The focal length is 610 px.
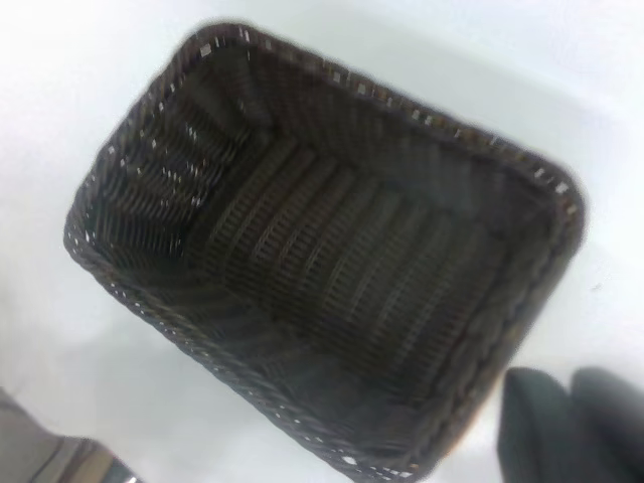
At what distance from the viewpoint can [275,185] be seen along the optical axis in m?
0.509

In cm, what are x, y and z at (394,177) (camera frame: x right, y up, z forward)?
(6.1, 5.4, 47.4)

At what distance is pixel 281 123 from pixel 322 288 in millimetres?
141

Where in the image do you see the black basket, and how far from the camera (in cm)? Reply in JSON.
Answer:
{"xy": [333, 262], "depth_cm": 48.4}

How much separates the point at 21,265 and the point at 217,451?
0.255 metres

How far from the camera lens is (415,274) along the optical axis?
467mm

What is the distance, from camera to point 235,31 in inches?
17.15

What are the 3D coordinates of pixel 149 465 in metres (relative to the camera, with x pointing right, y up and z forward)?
(-0.136, -0.177, 0.502)

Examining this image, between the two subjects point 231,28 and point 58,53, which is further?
point 58,53

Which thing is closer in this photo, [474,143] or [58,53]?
[474,143]

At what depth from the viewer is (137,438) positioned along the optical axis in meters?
0.510

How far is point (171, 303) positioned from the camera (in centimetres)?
41.6

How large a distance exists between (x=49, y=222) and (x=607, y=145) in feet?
1.564

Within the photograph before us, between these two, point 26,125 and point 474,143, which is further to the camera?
point 26,125

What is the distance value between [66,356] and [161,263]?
5.60 inches

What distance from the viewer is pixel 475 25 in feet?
1.623

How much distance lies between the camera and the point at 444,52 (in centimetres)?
49.7

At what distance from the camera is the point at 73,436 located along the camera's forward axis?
52.4 cm
